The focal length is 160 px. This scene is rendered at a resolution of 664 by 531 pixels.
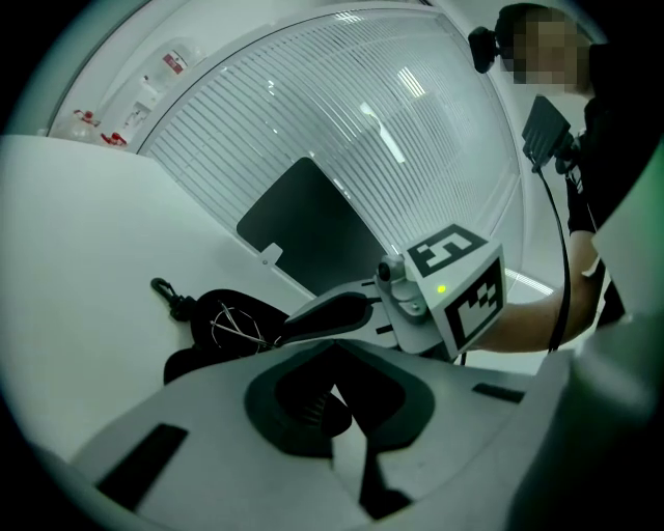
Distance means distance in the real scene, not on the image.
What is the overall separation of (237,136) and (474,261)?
1.464 feet

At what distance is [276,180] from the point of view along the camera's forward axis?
29.4 cm

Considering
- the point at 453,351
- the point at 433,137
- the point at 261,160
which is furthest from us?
the point at 433,137

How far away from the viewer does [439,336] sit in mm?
81

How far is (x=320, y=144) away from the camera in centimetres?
31.9

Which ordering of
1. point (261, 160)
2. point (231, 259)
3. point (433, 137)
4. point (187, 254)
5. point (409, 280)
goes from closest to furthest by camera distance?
point (409, 280)
point (187, 254)
point (231, 259)
point (261, 160)
point (433, 137)

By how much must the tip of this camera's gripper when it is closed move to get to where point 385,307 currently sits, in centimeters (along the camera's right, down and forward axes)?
(3.5, -2.0, 1.0)

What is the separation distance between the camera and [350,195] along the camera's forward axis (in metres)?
0.395

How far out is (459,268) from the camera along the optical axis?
7.5 centimetres

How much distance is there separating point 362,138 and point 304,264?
1.197 ft

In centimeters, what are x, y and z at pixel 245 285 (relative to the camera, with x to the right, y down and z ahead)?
(-13.9, 3.3, 23.4)

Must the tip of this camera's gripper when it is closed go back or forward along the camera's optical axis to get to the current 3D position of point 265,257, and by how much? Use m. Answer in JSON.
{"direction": "forward", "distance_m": 0.226}

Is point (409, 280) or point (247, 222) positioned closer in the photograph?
point (409, 280)

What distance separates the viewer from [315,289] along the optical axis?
16.46 inches

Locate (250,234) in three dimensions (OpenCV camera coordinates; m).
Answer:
(-0.177, -0.067, 0.317)

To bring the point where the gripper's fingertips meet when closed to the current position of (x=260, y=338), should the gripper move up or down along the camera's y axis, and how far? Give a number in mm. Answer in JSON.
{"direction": "down", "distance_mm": 24}

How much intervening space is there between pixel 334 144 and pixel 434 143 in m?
0.375

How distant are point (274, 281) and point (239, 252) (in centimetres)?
9.6

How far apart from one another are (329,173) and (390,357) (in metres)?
0.401

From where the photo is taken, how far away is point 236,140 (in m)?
0.260

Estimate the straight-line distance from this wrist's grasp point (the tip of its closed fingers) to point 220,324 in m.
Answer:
0.107

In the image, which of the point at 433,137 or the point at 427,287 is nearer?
the point at 427,287

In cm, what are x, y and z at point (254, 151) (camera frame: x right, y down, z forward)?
(-17.0, -25.3, 28.3)

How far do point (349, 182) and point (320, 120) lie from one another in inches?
6.67

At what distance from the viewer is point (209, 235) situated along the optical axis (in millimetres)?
239

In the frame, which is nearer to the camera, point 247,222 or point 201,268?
point 201,268

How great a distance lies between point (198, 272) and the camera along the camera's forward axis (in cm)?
16.4
